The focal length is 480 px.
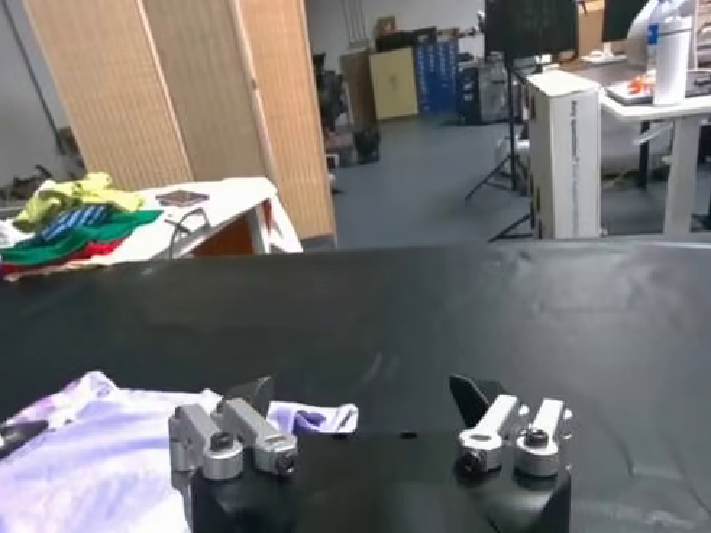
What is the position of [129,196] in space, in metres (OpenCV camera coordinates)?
(-0.476, -0.148, 0.988)

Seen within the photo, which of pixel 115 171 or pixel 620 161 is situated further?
pixel 620 161

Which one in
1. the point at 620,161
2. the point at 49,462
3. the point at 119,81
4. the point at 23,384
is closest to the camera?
the point at 49,462

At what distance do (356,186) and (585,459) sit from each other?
13.368ft

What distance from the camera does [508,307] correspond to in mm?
482

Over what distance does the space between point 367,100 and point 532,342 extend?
7412 mm

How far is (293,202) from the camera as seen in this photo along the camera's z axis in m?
2.698

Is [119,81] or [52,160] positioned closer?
[119,81]

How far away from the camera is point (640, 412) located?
33.1 centimetres

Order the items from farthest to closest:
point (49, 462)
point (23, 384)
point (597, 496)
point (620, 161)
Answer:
point (620, 161), point (23, 384), point (49, 462), point (597, 496)

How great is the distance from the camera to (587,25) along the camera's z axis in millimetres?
3475

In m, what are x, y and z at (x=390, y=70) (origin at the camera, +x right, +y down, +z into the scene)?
(0.524, -2.984, 7.313)

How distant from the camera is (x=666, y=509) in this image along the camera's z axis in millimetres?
265

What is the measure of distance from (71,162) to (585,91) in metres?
4.129

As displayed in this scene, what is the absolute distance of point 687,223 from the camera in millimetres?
1360

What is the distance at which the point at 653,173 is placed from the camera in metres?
3.177

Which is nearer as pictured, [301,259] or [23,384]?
[23,384]

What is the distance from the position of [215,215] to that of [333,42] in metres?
6.591

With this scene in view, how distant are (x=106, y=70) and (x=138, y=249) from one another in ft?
5.689

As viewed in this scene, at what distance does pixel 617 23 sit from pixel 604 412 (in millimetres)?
3830

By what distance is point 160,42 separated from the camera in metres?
2.243

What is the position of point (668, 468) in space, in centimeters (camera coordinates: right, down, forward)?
(18.8, 12.1, 28.8)

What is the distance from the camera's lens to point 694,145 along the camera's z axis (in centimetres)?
127.6
